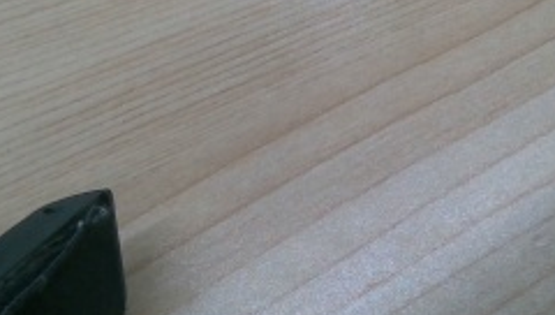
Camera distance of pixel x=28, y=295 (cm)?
The camera is 6.5 cm from pixel x=28, y=295.

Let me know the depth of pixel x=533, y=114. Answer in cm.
Somewhere near 11.7 cm.

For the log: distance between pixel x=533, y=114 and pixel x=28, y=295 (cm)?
Best guess: 11.1 cm.

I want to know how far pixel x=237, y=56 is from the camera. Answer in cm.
It's about 13.1 cm away.

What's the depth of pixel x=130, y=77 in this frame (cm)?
The camera is 12.9 cm from pixel x=130, y=77.

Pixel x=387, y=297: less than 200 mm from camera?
yes

